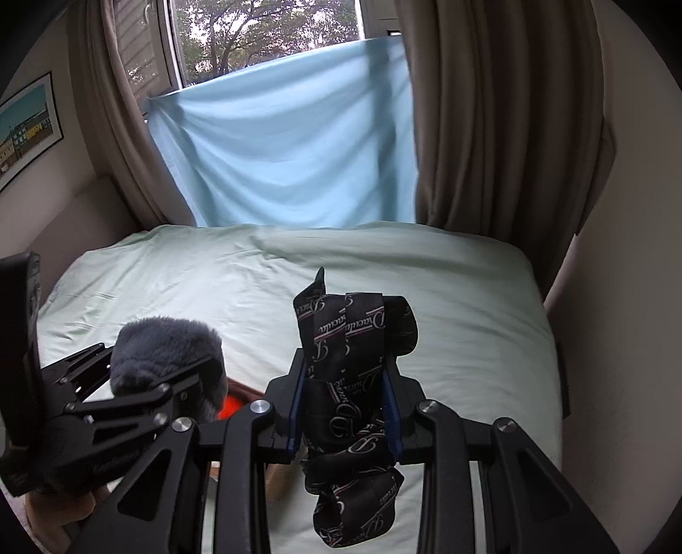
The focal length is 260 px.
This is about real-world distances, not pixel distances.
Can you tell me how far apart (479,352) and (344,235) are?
460mm

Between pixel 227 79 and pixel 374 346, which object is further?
pixel 227 79

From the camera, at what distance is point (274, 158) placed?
0.914m

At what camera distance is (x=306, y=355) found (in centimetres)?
10.5

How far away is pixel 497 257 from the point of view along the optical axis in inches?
22.72

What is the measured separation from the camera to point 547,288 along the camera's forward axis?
68.9cm

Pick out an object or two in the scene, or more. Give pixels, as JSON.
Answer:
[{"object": "tie", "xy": [350, 375]}]

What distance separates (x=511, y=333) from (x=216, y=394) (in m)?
0.539

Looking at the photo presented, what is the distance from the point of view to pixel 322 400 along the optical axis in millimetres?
93

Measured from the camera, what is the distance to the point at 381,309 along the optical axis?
109mm

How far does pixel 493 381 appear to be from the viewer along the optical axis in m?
0.404

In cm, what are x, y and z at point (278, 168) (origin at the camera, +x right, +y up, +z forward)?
(-25.1, 47.6, 94.5)

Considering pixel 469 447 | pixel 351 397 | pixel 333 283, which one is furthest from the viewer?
pixel 333 283

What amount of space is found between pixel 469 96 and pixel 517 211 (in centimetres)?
38.9

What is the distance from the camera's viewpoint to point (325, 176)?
0.931 meters

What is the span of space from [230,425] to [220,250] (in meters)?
0.882

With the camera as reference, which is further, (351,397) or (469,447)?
(351,397)

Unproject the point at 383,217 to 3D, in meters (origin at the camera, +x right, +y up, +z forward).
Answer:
(0.166, 0.280, 1.005)
